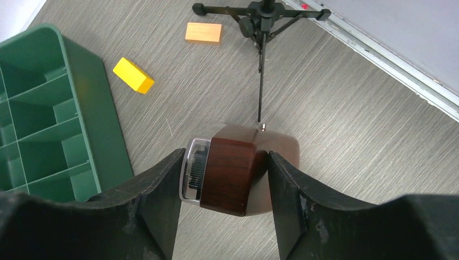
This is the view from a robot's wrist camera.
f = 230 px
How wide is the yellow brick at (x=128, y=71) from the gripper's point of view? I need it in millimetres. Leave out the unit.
28
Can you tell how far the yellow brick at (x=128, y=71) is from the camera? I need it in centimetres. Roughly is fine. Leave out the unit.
33
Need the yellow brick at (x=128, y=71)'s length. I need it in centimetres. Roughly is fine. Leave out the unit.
6
